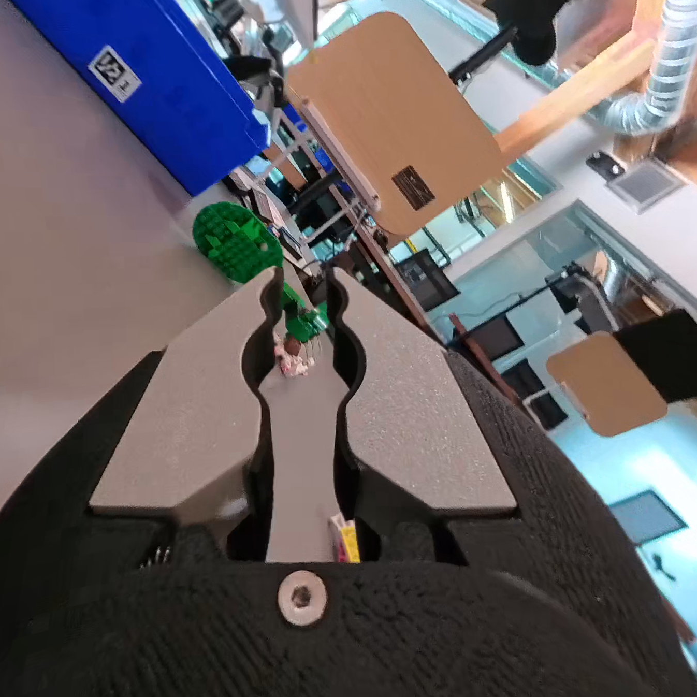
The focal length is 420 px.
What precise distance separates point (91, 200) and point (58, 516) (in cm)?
27.5

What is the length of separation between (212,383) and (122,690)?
0.05 m

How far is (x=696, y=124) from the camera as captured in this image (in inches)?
142.46

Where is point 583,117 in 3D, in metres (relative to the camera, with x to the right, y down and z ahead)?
(2.199, -2.217, 4.022)

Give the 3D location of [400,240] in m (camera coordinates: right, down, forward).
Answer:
(0.364, -0.834, 3.143)

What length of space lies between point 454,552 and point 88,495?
56 millimetres

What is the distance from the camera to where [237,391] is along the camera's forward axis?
0.277 ft

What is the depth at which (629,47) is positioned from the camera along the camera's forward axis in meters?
2.74

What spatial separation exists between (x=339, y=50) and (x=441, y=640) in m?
0.79

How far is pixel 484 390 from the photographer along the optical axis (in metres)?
0.09

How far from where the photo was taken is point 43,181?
22.8 centimetres

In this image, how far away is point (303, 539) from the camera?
27.3 cm

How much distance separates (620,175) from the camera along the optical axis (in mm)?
3805

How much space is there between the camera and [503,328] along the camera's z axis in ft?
8.85

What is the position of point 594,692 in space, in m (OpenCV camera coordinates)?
(0.024, 0.035, 0.049)

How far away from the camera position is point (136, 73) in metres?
0.36
